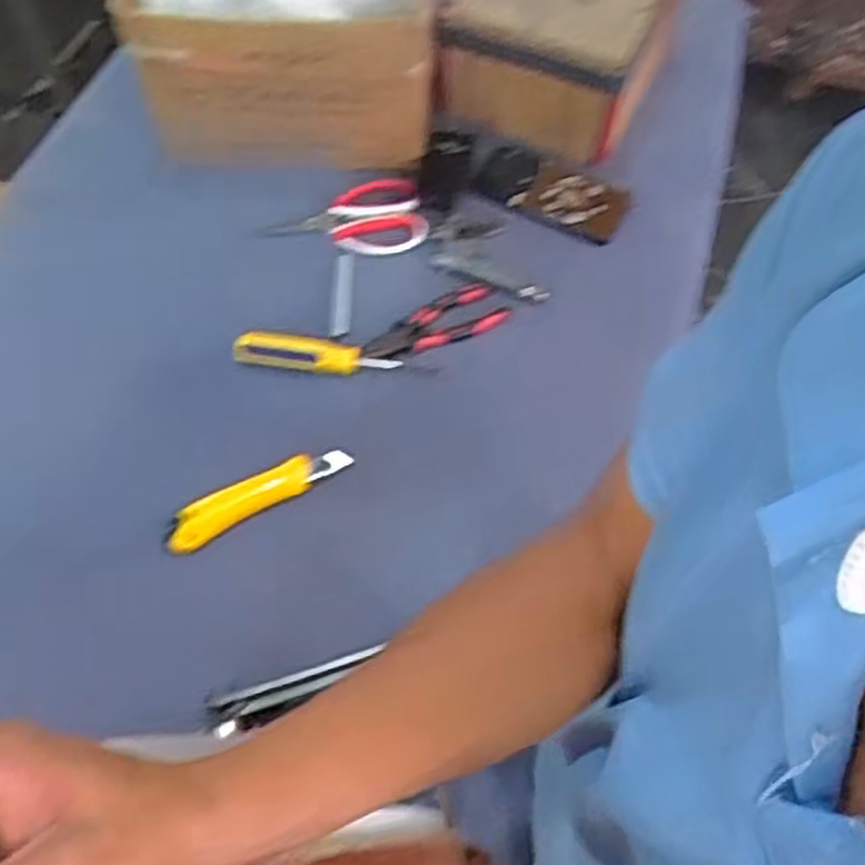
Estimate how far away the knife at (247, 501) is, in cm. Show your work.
Edges: (165, 545), (342, 450)
True size across the view ≈ 17.7 cm
Size in pixels = √((342 − 165)² + (545 − 450)²) = 201 px
Focal length ≈ 860 px
Depth = focal length × true size / size in pixels = 860 × 17.7 / 201 = 75.7 cm
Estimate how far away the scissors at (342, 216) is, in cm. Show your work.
Edges: (262, 235), (419, 190)
True size across the view ≈ 17.0 cm
Size in pixels = √((419 − 262)² + (235 − 190)²) = 163 px
Depth = focal length × true size / size in pixels = 860 × 17.0 / 163 = 89.7 cm
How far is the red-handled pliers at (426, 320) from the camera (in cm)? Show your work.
Edges: (368, 358), (506, 306)
True size across the view ≈ 14.4 cm
Size in pixels = √((506 − 368)² + (358 − 306)²) = 147 px
Depth = focal length × true size / size in pixels = 860 × 14.4 / 147 = 84.2 cm
